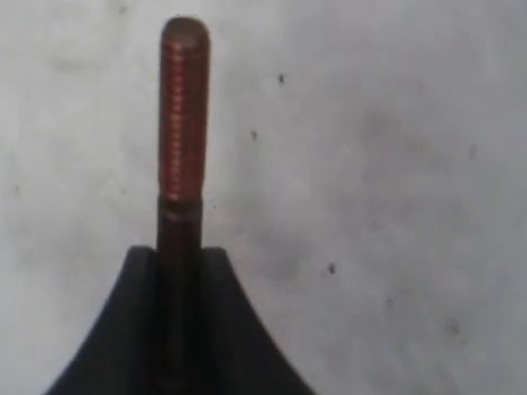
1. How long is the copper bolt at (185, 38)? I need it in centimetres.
3.2
